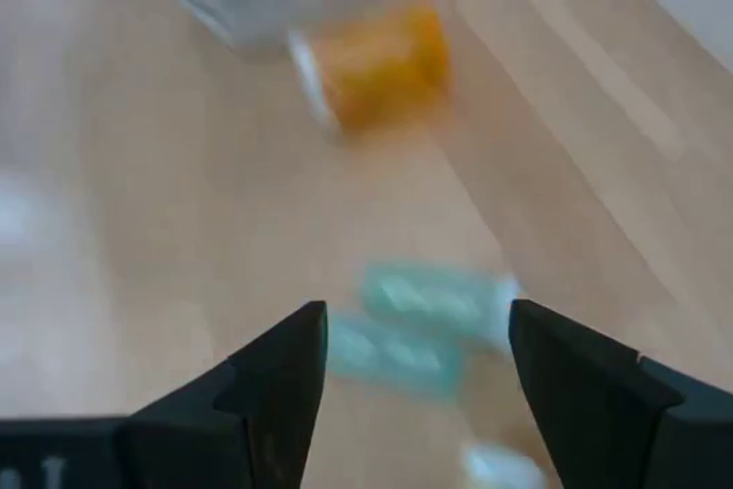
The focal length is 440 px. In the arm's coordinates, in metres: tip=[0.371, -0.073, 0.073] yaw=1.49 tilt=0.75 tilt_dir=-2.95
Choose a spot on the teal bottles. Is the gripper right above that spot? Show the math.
Teal bottles: at (421, 319)
Where the gripper would land: (457, 352)
Error right in the image: about -0.015 m
Error up in the image: about 0.014 m
Image right, in the arm's axes = (cos(yaw), sin(yaw)) = (cos(1.49), sin(1.49)) = (0.081, 0.997)
Image up, in the arm's axes = (-sin(yaw), cos(yaw)) = (-0.997, 0.081)
Move = error right * image right + error up * image up = -0.015 * (0.081, 0.997) + 0.014 * (-0.997, 0.081) = (-0.015, -0.014) m
New position = tip + move = (0.371, -0.073) + (-0.015, -0.014) = (0.356, -0.087) m
Distance to move = sqrt((-0.015)^2 + (-0.014)^2) = 0.021 m
Lined up (within 0.02 m)? 0.021 >= 0.02, so no
